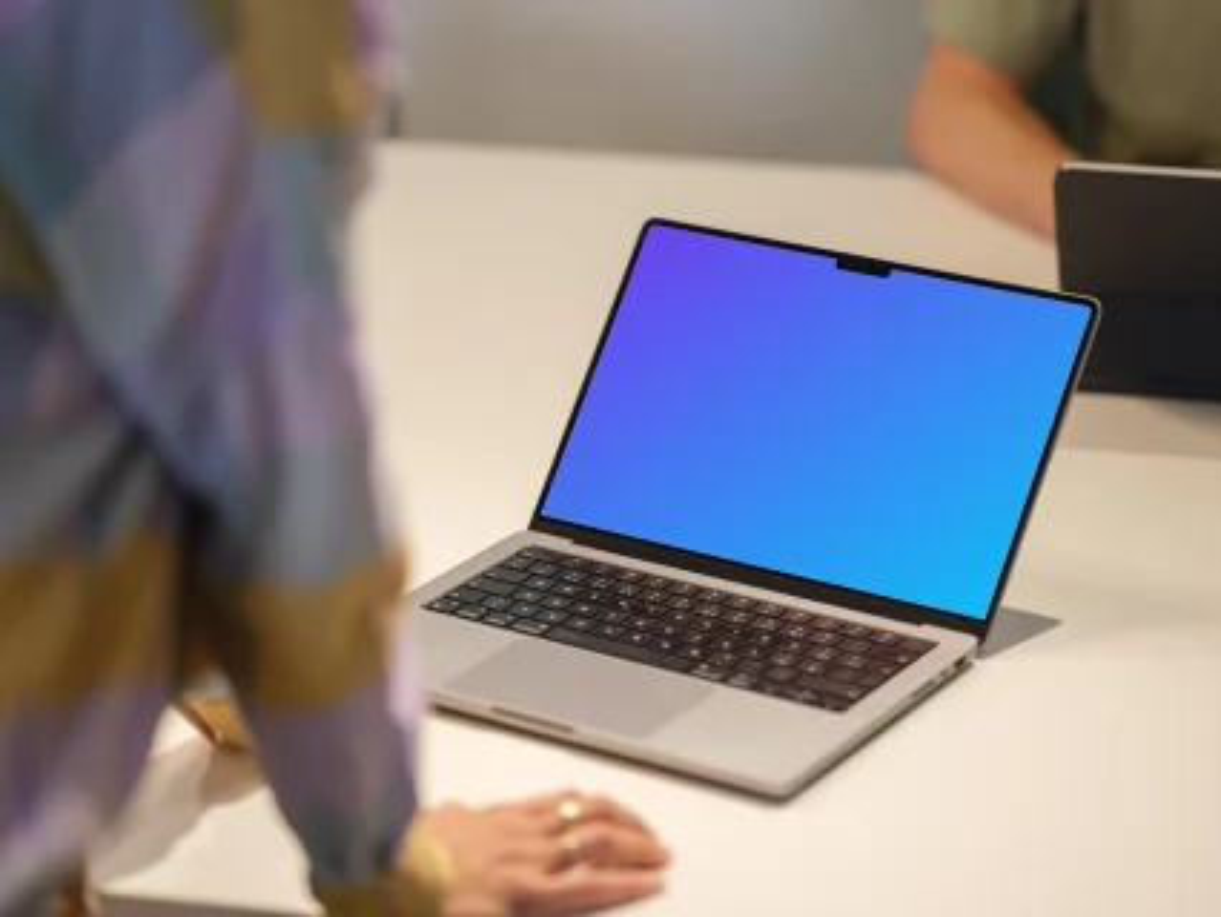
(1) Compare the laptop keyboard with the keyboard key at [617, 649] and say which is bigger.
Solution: the laptop keyboard
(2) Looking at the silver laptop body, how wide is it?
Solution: 1.1 ft
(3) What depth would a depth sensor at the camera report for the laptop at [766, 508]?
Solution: 6.4 ft
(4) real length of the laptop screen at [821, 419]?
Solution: 0.9 ft
